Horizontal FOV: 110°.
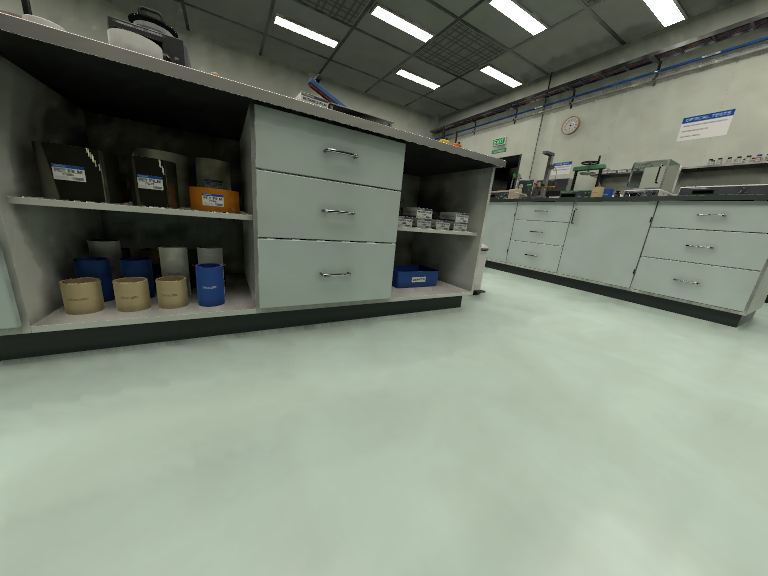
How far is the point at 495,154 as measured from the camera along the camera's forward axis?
635.1cm

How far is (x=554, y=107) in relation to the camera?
5.138 metres

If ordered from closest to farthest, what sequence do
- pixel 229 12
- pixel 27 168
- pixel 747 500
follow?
1. pixel 747 500
2. pixel 27 168
3. pixel 229 12

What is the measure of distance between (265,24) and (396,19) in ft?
7.476

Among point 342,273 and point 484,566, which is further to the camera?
point 342,273

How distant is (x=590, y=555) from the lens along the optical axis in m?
0.439

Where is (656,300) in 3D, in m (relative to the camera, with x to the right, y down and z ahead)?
(2.179, 0.100, 2.157)

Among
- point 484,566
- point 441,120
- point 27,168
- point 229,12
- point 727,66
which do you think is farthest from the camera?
point 441,120

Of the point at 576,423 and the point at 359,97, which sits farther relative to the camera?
the point at 359,97

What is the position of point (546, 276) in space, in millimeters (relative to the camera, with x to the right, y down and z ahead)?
(1742, -123, 2891)

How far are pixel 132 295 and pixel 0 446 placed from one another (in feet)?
1.554

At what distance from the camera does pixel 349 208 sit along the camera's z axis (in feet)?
3.607

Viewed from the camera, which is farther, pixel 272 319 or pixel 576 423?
pixel 272 319

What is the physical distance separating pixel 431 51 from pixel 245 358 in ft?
20.177

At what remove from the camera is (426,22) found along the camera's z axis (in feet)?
13.764

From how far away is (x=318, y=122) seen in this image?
96.1 cm

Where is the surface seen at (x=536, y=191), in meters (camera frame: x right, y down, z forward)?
(3.022, -1.912, 5.343)

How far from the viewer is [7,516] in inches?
16.51

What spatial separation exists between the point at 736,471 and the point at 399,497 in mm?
812

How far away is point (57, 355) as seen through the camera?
32.84 inches

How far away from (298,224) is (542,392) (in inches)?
40.50

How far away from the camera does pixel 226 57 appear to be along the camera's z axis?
528.6 centimetres

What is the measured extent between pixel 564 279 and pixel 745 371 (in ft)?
5.419
